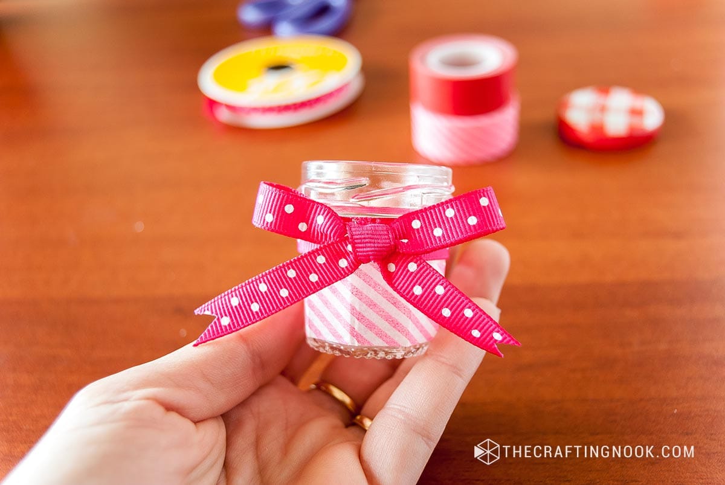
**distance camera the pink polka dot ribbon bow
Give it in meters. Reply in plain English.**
The depth of the pink polka dot ribbon bow is 0.262 m.

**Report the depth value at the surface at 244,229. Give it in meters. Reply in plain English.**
The distance from the camera to the surface at 244,229 is 0.358 m.

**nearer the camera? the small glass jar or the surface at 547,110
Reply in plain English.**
Comparing how far the small glass jar and the surface at 547,110 are from the camera, the nearer is the small glass jar.

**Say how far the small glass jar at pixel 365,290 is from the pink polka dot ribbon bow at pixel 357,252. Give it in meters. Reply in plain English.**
Straight-line distance, the small glass jar at pixel 365,290 to the pink polka dot ribbon bow at pixel 357,252: 0.014 m.

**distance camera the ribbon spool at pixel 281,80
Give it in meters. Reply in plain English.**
Seen from the camera, the ribbon spool at pixel 281,80 lies at a depth of 0.433 m.

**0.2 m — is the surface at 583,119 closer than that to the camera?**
no

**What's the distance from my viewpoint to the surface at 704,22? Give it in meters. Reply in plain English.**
By my estimate, the surface at 704,22 is 0.484 m from the camera.

